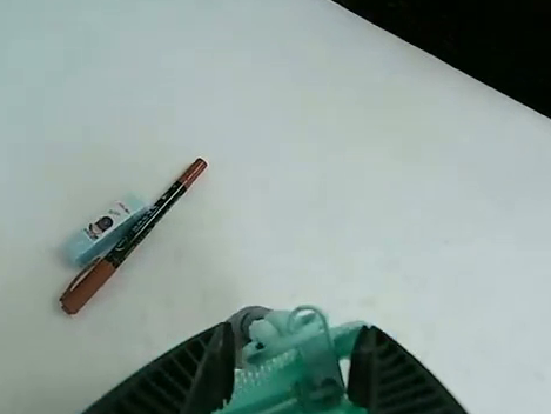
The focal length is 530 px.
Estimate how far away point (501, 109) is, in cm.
42.9
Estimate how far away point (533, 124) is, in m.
0.425
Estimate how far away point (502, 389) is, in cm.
34.1
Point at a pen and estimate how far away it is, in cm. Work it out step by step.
Location: (91, 279)
Opposite edges: (62, 308), (206, 164)
Size in the image = √((206 - 62)² + (308 - 164)²) = 204 px
True size ≈ 14.1 cm
Distance from the camera = focal length × true size / size in the image = 530 × 14.1 / 204 = 36.6 cm
